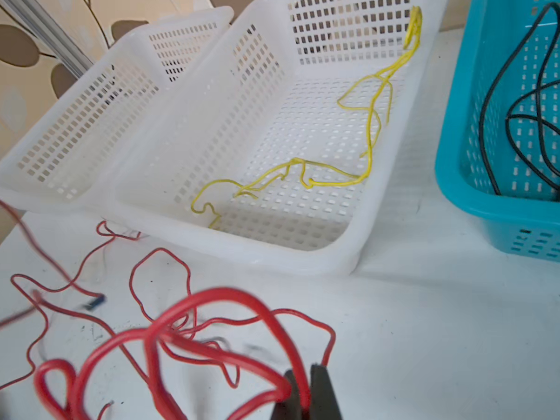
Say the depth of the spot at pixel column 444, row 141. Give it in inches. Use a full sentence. The distance between the lens and the spot at pixel column 444, row 141 is 7.2 in.
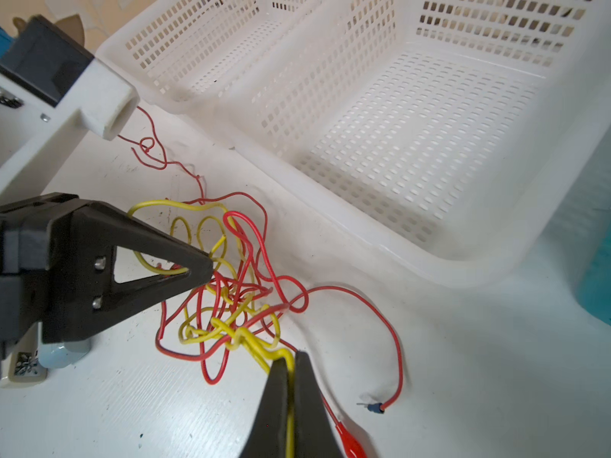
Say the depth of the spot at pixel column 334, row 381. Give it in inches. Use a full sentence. The distance between the lens and the spot at pixel column 334, row 381 is 8.7 in.
